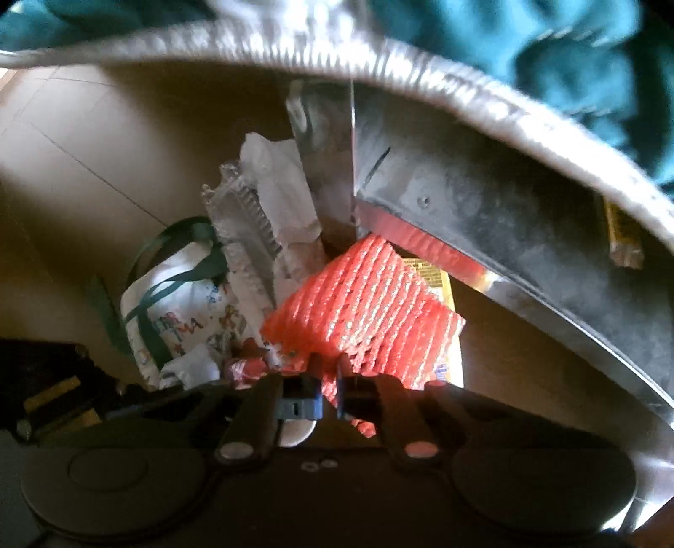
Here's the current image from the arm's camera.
The nearer to the camera, of the spot at (143, 370) and the spot at (317, 296), is the spot at (317, 296).
The camera sees the spot at (568, 320) at a depth of 12 centimeters.
In camera coordinates, the spot at (112, 207) has a depth of 28 centimeters.
Between the spot at (214, 221) and the spot at (526, 201), the lens is nearest to the spot at (526, 201).
The image puts the spot at (274, 109) at a depth of 29 centimeters.
